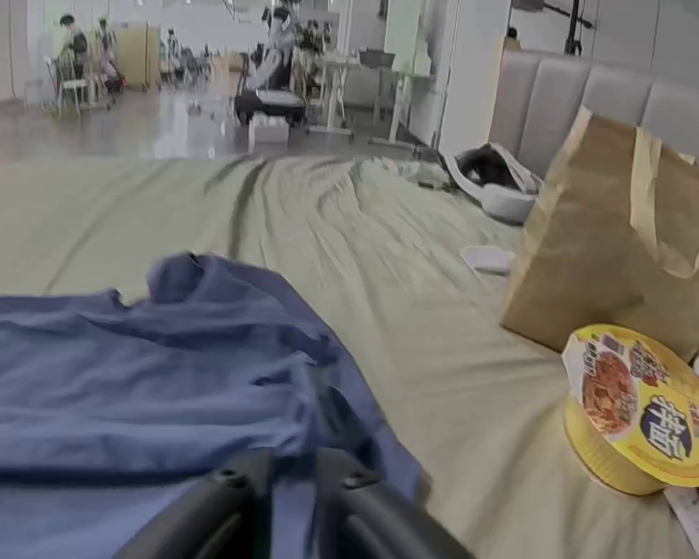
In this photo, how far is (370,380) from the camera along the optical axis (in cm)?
33.6

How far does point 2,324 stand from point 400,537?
410mm

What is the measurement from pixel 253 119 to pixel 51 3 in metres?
5.079

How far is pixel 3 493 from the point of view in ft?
0.556

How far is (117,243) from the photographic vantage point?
465 millimetres

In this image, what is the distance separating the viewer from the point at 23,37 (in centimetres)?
419.1

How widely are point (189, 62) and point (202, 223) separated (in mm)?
6608

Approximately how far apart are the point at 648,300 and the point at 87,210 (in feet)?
2.473

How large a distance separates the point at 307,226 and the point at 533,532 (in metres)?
0.477

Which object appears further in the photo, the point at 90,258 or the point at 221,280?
the point at 90,258

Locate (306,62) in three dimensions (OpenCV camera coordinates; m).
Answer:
(-0.390, -2.232, 3.773)

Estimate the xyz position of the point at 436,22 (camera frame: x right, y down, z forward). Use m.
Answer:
(0.882, -2.389, 3.285)

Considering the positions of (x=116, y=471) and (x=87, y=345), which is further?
(x=87, y=345)

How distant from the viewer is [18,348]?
277 millimetres

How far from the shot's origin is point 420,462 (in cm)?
26.8

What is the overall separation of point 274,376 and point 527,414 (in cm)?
22.1

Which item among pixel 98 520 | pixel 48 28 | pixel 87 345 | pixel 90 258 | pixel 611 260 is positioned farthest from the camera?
pixel 48 28

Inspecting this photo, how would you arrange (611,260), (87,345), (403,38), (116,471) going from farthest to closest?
(403,38), (611,260), (87,345), (116,471)

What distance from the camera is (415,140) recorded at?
3.920 meters

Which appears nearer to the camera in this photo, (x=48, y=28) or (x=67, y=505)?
(x=67, y=505)

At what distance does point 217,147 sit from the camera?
3170 mm

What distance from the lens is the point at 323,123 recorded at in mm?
4075

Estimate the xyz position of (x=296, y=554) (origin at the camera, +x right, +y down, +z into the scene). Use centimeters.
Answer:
(-2.5, 15.4, 19.2)
